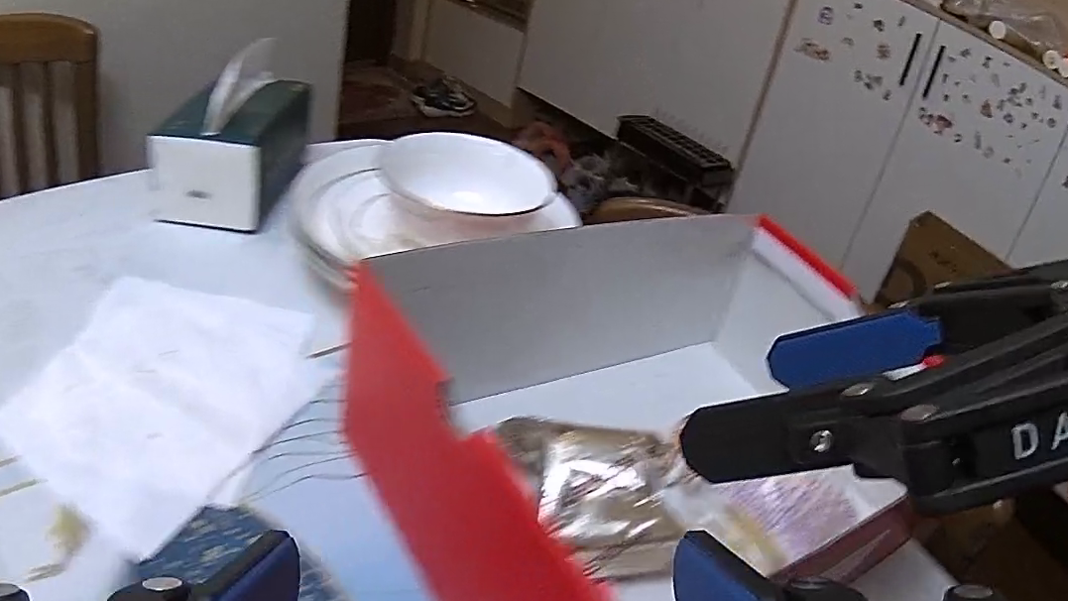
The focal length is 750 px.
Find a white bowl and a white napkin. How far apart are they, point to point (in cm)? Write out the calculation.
White bowl: at (471, 177), depth ≈ 50.5 cm
White napkin: at (146, 418), depth ≈ 37.2 cm
Offset in the image plane ≈ 23.5 cm
Depth offset = 50.5 - 37.2 = 13.3 cm
Straight-line distance = √(offset in the image plane² + depth offset²) = √(23.5² + 13.3²) = 27.0 cm
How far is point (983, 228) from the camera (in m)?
1.507
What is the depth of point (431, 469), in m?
0.297
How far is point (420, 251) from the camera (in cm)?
34.5
